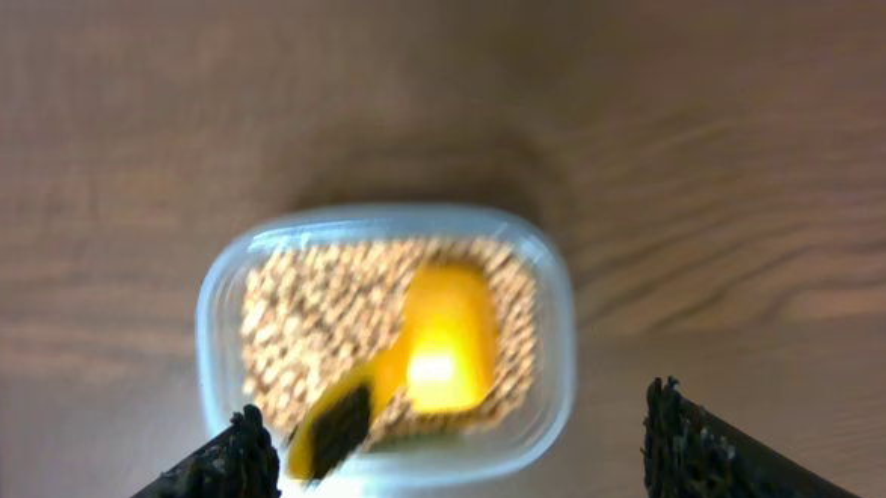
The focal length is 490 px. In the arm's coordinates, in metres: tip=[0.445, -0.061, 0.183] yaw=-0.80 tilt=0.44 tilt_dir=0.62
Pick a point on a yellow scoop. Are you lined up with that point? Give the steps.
Yellow scoop: at (438, 361)
Where the gripper would land: (423, 352)
Error right in the image ≈ 0.006 m
Error up in the image ≈ -0.003 m
Image right, in the arm's axes = (cos(yaw), sin(yaw)) = (cos(-0.80), sin(-0.80)) = (0.697, -0.717)
Image up, in the arm's axes = (-sin(yaw), cos(yaw)) = (0.717, 0.697)
Move = error right × image right + error up × image up = 0.006 × (0.697, -0.717) + (-0.003) × (0.717, 0.697) = (0.002, -0.006) m
New position = tip + move = (0.445, -0.061) + (0.002, -0.006) = (0.447, -0.067) m
Length of the move = √(0.002² + (-0.006)²) = 0.006 m
Lined up (within 0.02 m)? 0.006 < 0.02, so yes
